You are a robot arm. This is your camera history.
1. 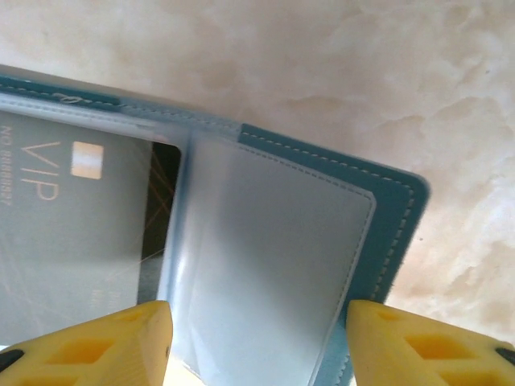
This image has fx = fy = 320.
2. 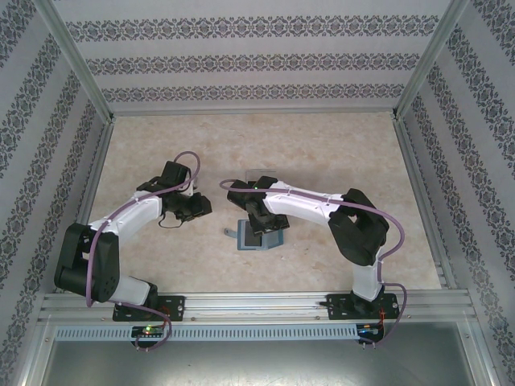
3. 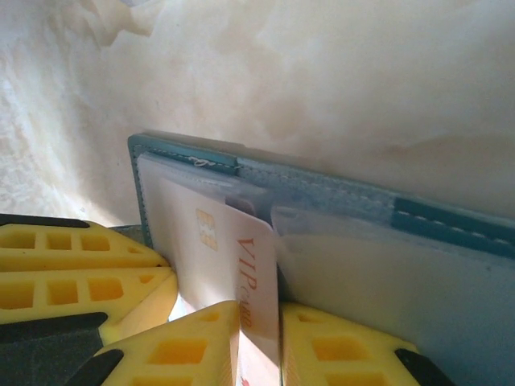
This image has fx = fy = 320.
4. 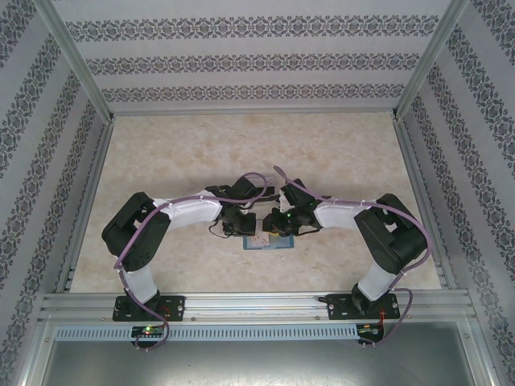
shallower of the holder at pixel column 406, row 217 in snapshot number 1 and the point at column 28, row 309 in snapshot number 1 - The holder at pixel column 406, row 217 in snapshot number 1
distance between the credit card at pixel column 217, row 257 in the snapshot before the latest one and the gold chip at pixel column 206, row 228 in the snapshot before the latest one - 0.4 inches
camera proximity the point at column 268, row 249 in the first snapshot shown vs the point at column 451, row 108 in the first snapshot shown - The point at column 268, row 249 in the first snapshot shown
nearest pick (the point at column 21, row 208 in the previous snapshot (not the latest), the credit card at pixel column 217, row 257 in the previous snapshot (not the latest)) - The credit card at pixel column 217, row 257 in the previous snapshot (not the latest)
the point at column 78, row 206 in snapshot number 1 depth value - 4.1 inches
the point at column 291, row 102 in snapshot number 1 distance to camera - 4.5 inches
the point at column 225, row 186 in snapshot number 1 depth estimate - 3.9 inches
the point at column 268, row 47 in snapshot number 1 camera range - 4.2 inches
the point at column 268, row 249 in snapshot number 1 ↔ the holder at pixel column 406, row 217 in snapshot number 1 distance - 1.6 inches
